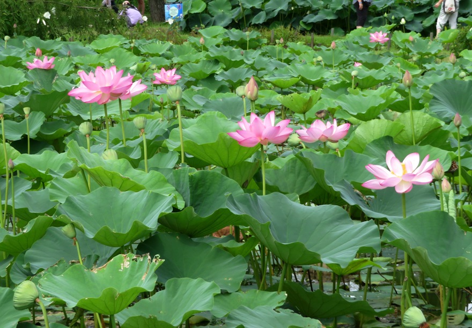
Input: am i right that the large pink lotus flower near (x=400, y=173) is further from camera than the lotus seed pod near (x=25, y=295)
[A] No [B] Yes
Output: [B]
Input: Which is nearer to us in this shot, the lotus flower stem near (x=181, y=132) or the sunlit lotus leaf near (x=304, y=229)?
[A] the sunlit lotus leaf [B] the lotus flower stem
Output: [A]
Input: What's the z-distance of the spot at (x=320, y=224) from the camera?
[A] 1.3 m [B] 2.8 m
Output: [B]
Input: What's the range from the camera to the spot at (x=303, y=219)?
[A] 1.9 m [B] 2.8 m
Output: [B]
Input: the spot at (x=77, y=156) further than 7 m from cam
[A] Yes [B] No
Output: [B]
